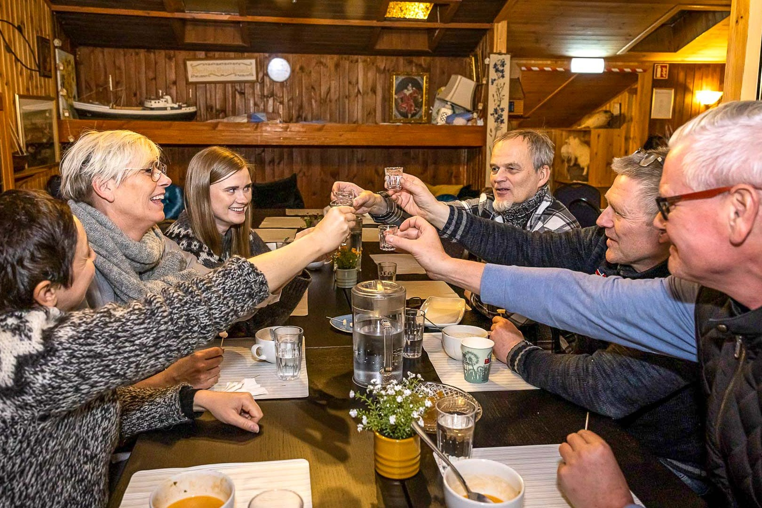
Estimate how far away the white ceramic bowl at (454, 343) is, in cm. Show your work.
Edges: (441, 334), (488, 334)
True size across the view: about 13.4 cm
Size in the image = 488 - 441 = 47 px
Focal length: about 600 px
Depth = focal length * true size / size in the image = 600 * 13.4 / 47 = 171.1 cm
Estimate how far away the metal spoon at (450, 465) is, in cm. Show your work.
Edges: (411, 423), (486, 503)
True size across the view: about 18.3 cm
Size in the image = sqrt((486 - 411)^2 + (503 - 423)^2) = 110 px
Depth = focal length * true size / size in the image = 600 * 18.3 / 110 = 99.8 cm
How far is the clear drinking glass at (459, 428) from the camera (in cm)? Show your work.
Edges: (456, 396), (456, 458)
True size across the view: about 12.0 cm
Size in the image = 458 - 396 = 62 px
Depth = focal length * true size / size in the image = 600 * 12.0 / 62 = 116.1 cm
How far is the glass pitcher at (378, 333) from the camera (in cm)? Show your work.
Edges: (380, 280), (380, 384)
True size across the view: about 26.2 cm
Size in the image = 384 - 280 = 104 px
Depth = focal length * true size / size in the image = 600 * 26.2 / 104 = 151.2 cm
